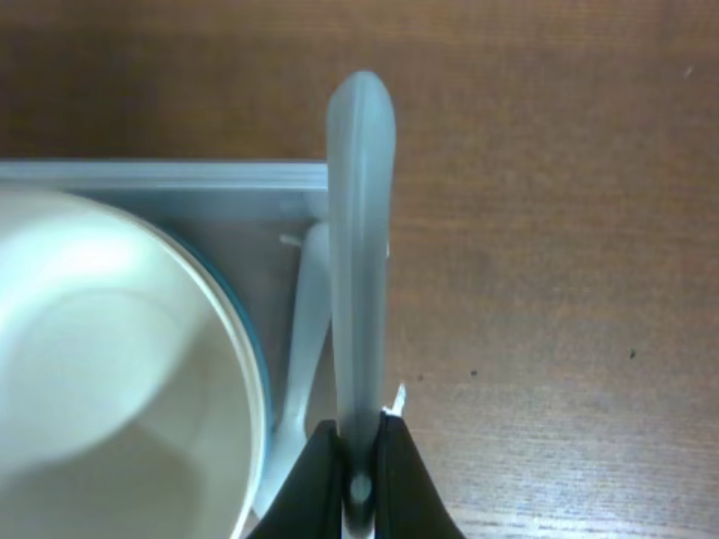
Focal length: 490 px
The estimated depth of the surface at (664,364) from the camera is 257 mm.
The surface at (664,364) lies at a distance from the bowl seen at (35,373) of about 313 mm.
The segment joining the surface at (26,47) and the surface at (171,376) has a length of 191 mm.
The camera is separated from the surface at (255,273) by 252 mm.
